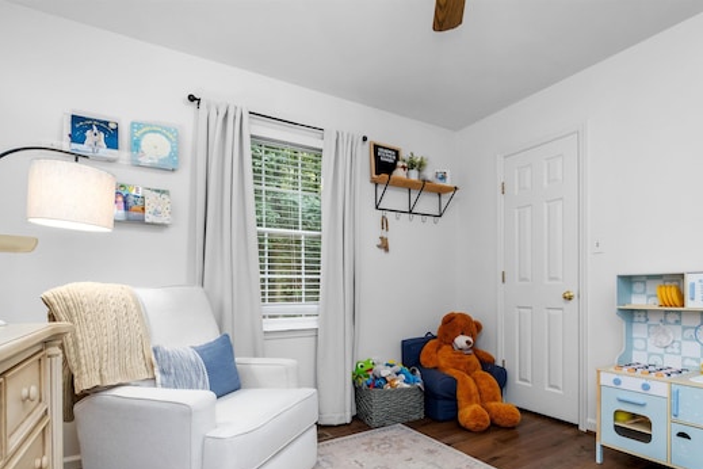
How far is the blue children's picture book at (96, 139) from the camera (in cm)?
225.2
